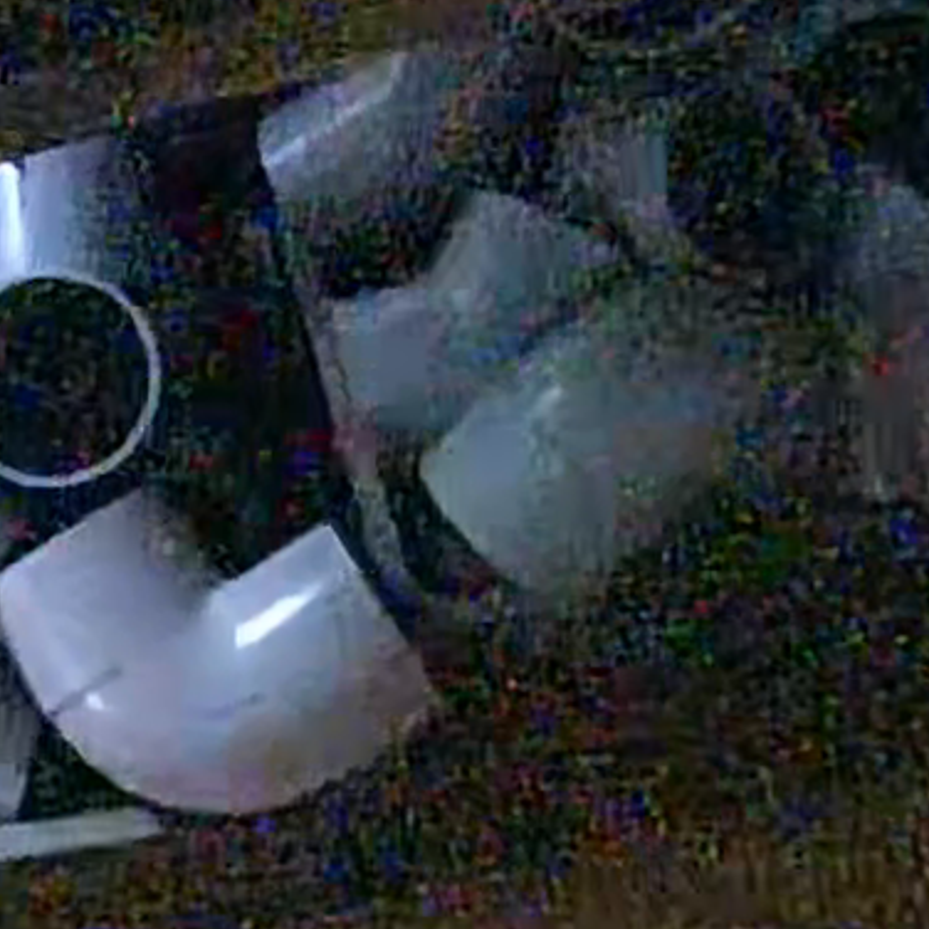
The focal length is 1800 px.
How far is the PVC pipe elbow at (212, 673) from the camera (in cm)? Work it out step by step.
Edge pixels: (111, 501), (308, 795)
Physical size ≈ 14.8 cm
Apparent size = √((308 − 111)² + (795 − 501)²) = 354 px
Depth = focal length × physical size ÷ apparent size = 1800 × 14.8 ÷ 354 = 75.3 cm
